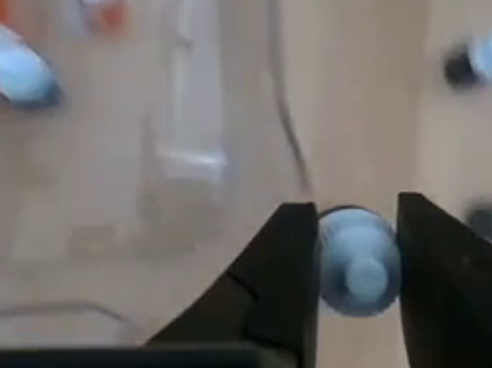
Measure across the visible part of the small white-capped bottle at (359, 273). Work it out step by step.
True size ≈ 1.7 cm
Edges: (359, 208), (359, 316)
Apparent size = 316 - 208 = 108 px
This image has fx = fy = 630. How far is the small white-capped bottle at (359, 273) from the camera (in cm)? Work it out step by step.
Distance = focal length × true size / apparent size = 630 × 1.7 / 108 = 9.9 cm
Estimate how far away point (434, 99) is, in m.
0.278
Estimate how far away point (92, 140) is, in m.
0.247
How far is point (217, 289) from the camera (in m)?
0.069
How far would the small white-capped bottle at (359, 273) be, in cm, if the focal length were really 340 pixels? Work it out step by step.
Distance = focal length × true size / apparent size = 340 × 1.7 / 108 = 5.4 cm
